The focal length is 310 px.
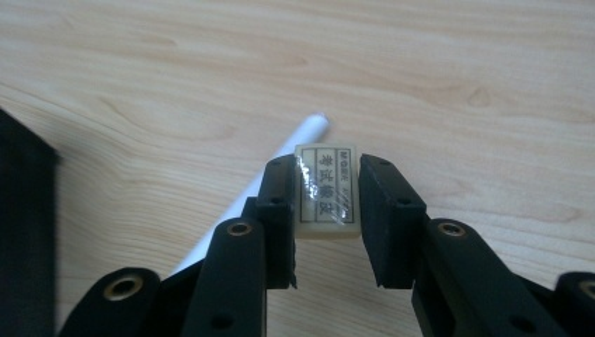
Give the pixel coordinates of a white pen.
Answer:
(295, 143)

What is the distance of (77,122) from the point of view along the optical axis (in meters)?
0.191

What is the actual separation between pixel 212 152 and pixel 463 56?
163mm

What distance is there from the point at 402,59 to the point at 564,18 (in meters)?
0.109

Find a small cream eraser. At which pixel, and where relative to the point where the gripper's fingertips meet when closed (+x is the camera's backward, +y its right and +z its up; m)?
[326,191], offset (0.009, 0.001, -0.001)

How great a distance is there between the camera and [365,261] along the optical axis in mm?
138

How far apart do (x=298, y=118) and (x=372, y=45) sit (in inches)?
2.92

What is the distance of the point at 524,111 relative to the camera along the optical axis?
16.6cm

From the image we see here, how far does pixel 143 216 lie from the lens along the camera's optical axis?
0.518ft

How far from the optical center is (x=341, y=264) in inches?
5.45

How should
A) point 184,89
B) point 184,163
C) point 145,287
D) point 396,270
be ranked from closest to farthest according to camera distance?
point 145,287 → point 396,270 → point 184,163 → point 184,89

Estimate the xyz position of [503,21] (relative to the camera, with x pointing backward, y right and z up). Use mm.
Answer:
(-199, 135, 96)

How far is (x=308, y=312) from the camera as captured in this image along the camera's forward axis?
131 mm

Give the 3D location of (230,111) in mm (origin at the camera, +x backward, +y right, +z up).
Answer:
(-184, -40, 34)

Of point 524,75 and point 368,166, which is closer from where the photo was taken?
point 368,166

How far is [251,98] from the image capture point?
0.187 metres

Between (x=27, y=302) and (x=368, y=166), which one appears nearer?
(x=368, y=166)

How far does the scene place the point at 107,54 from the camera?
0.219 m

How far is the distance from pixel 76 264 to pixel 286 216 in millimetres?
134
